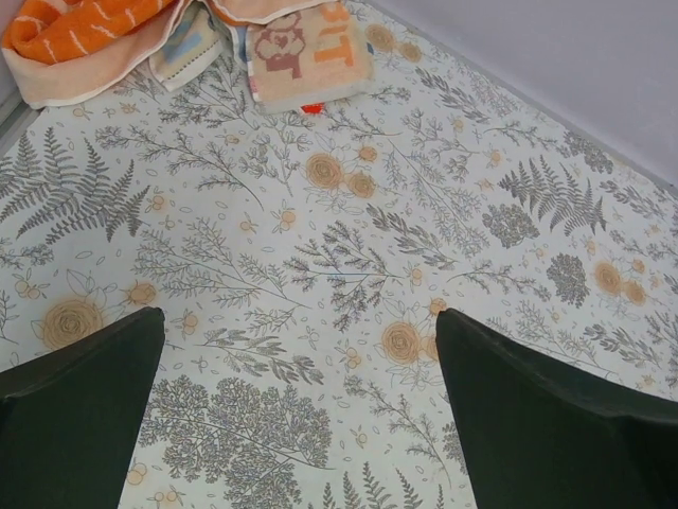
In the photo, the orange towel located at (59, 31) is found to the left of the gripper.
To be level with the orange towel located at (59, 31), the gripper must still advance 11.9 in.
